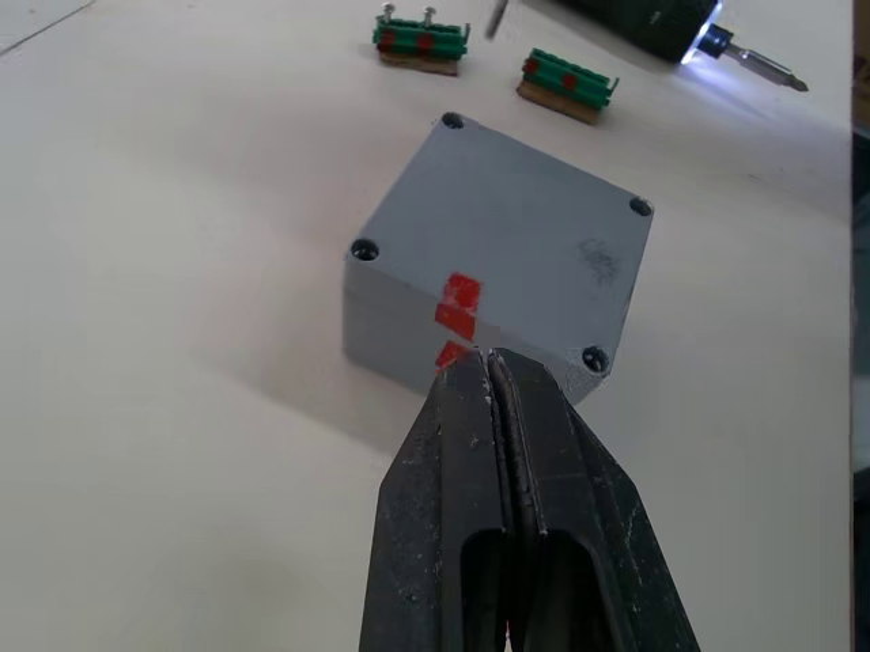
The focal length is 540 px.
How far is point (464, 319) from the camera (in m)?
0.142
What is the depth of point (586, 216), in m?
0.165
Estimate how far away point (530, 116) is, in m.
0.275
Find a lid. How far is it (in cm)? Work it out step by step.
Pixel: (507, 249)
Opposite edges: (393, 187), (630, 297)
Span in pixels = √((630 - 393)² + (297 - 187)²) = 261 px
Actual span ≈ 7.5 cm
Distance from the camera = focal length · actual span / span in pixels = 540 · 7.5 / 261 = 15.5 cm
